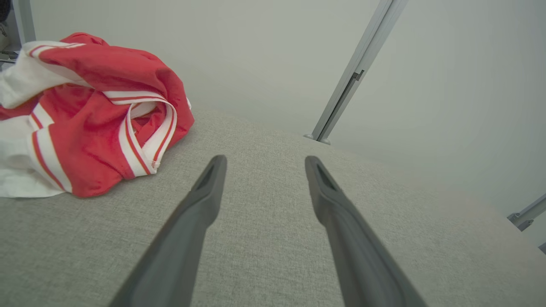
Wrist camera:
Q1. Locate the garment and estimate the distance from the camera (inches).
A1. (x=85, y=115), 7 inches

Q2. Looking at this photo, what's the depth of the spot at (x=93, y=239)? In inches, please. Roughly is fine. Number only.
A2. 6

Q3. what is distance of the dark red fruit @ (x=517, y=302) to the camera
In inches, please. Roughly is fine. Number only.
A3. Not in the image

